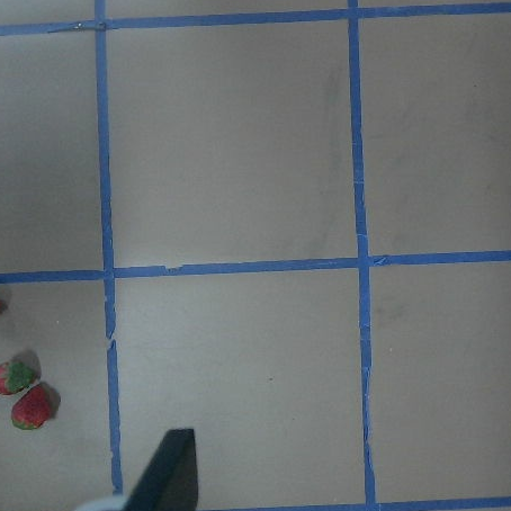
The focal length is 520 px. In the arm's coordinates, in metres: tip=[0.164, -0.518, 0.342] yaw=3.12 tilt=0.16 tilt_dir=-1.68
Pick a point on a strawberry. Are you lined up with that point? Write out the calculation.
Strawberry: at (14, 377)
Spot straight below the gripper: (324, 329)
Offset right in the picture ≈ -0.285 m
Offset up in the picture ≈ -0.035 m
Picture right, in the arm's axes = (cos(yaw), sin(yaw)) = (cos(3.12), sin(3.12)) = (-1.000, 0.022)
Picture up, in the arm's axes = (-sin(yaw), cos(yaw)) = (-0.022, -1.000)
Move = offset right × picture right + offset up × picture up = -0.285 × (-1.000, 0.022) + (-0.035) × (-0.022, -1.000) = (0.286, 0.029) m
New position = tip + move = (0.164, -0.518) + (0.286, 0.029) = (0.450, -0.489) m
Distance to move = √(0.286² + 0.029²) = 0.287 m
Lined up (within 0.02 m)? 0.287 ≥ 0.02, so no
